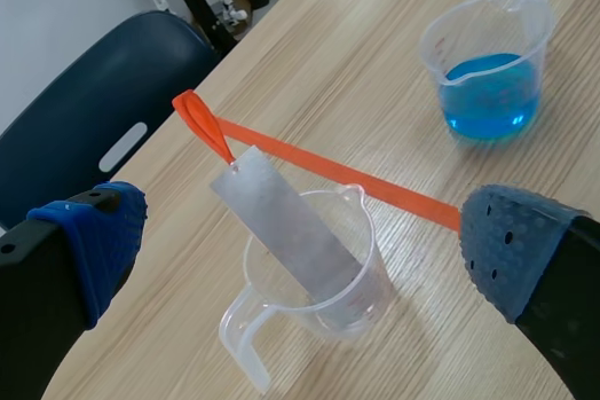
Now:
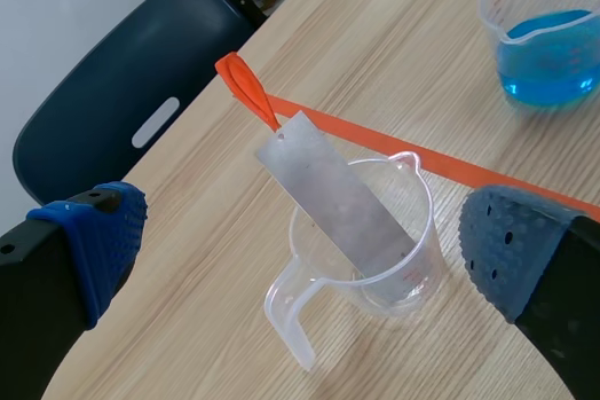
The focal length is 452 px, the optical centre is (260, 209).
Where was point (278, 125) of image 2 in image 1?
[233, 158]
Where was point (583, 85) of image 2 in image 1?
[515, 121]
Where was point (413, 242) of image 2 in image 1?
[360, 269]
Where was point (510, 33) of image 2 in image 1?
[448, 75]
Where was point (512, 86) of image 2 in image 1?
[453, 121]
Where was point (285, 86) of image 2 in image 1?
[248, 115]
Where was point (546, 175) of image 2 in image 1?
hidden
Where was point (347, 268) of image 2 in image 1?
[300, 294]
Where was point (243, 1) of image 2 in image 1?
[214, 26]
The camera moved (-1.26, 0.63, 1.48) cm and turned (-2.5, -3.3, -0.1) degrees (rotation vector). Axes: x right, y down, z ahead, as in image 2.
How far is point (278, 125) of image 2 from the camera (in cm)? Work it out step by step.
Same point in image 1: (233, 158)
Lens distortion: small
Without the rotation = (233, 158) rotated by (2.5, 3.3, 0.1) degrees = (259, 138)
Disparity in x = 259 - 278 = -19 px
Pixels from centre = 259 - 260 = -1 px
Depth = (focal length × move right - pixels from centre × move ahead) / disparity = (452 × (-1.26) - (-1) × 1.48) / (-19) = (-569.52 - (-1.48)) / (-19) = -568.04 / (-19) = 29.9 cm
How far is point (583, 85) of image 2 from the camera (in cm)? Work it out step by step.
Same point in image 1: (515, 121)
Lens distortion: small
Without the rotation = (515, 121) rotated by (2.5, 3.3, 0.1) degrees = (553, 97)
Disparity in x = 553 - 583 = -30 px
Pixels from centre = 553 - 260 = 293 px
Depth = (focal length × move right - pixels from centre × move ahead) / disparity = (452 × (-1.26) - 293 × 1.48) / (-30) = (-569.52 - 433.64) / (-30) = -1003.16 / (-30) = 33.4 cm
